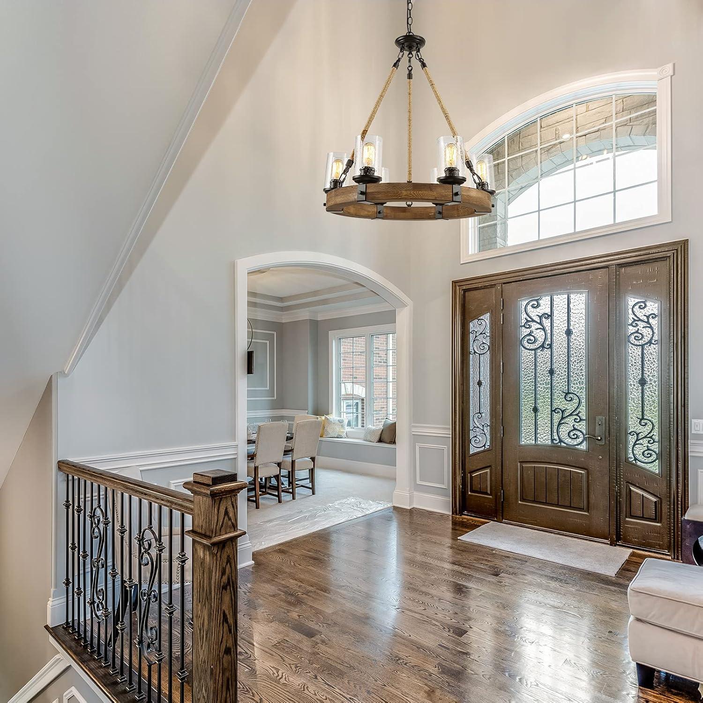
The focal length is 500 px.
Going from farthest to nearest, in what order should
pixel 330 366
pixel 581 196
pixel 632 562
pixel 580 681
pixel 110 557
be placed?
pixel 330 366 > pixel 581 196 > pixel 632 562 > pixel 110 557 > pixel 580 681

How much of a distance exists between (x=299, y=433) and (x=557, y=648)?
13.7 feet

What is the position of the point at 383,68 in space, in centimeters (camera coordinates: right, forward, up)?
(34, 541, 307)

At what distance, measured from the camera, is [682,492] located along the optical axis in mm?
3801

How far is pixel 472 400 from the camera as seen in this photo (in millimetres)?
5105

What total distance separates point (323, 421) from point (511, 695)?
6637 millimetres

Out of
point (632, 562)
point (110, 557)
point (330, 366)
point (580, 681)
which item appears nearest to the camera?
point (580, 681)

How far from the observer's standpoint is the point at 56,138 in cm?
162

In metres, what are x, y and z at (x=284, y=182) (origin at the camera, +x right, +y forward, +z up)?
(-0.59, 4.34, 1.47)

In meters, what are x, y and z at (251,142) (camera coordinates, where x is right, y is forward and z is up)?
(-0.81, 4.07, 1.71)

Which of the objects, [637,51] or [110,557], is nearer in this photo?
[110,557]

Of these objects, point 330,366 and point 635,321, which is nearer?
point 635,321

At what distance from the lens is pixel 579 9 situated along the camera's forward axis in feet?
14.8

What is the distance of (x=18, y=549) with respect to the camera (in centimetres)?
353

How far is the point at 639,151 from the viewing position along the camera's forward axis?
13.8ft

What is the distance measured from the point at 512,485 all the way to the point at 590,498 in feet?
2.32

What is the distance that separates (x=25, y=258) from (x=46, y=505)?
186 cm

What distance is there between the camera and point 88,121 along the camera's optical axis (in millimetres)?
1623

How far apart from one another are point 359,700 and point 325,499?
3838 mm

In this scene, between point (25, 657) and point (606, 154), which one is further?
point (606, 154)

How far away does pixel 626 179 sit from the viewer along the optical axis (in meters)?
4.27

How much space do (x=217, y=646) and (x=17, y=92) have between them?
1.94 m

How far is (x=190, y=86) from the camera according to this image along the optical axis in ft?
5.43
